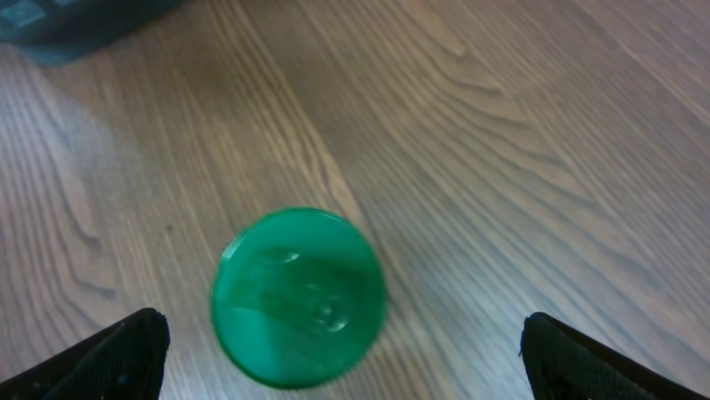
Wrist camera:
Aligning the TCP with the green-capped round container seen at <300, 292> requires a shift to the left.
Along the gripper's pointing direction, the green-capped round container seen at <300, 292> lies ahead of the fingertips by 3.3cm.
